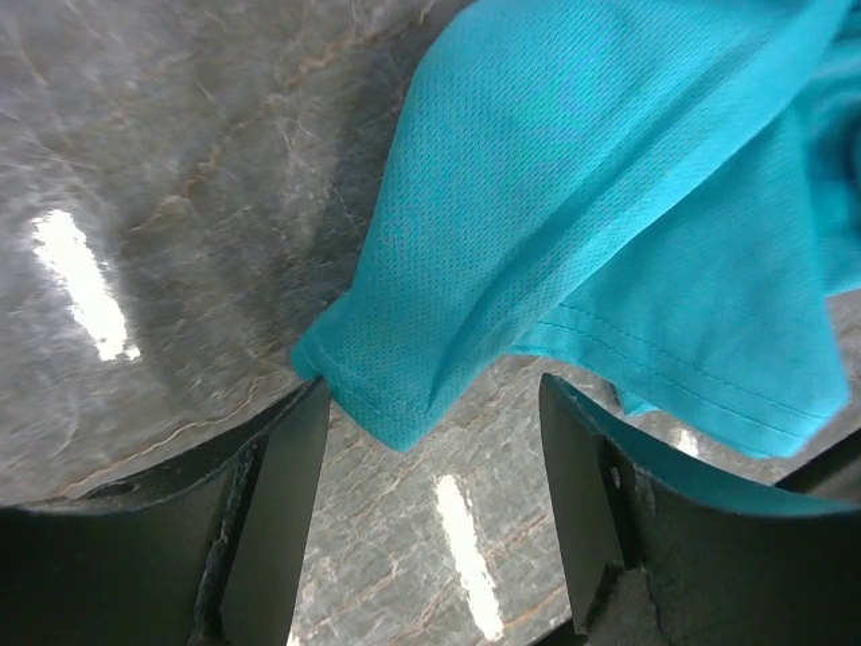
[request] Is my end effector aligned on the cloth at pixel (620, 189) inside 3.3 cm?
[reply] no
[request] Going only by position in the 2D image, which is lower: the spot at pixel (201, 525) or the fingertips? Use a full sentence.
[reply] The spot at pixel (201, 525) is lower in the 2D image.
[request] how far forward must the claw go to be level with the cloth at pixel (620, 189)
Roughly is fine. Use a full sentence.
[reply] Moving straight along its axis, the tool tip reaches the level of the cloth at pixel (620, 189) after 0.03 m.
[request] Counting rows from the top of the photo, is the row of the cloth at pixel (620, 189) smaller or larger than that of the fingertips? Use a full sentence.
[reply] The row number is smaller for the cloth at pixel (620, 189).
